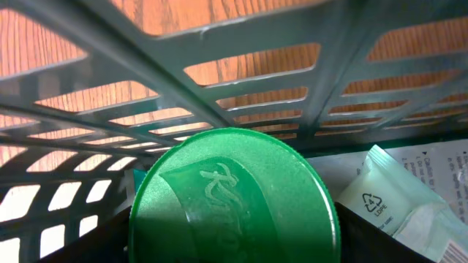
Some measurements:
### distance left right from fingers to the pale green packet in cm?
About 8.1 centimeters to the right.

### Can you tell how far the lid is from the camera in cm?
Approximately 7.5 centimeters.

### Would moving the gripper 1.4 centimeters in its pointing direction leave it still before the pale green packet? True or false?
true

